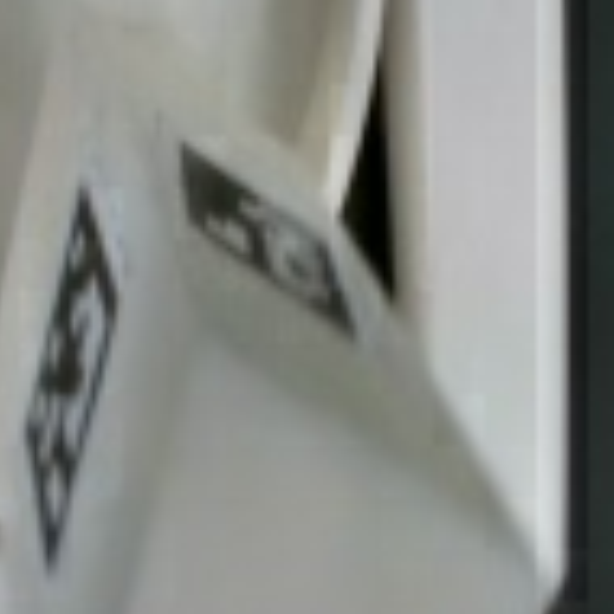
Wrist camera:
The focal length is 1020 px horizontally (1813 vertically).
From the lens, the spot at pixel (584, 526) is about 20 centimeters away.
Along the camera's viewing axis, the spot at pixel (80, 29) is 14 centimeters out.
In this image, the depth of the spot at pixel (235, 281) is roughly 10 centimeters.
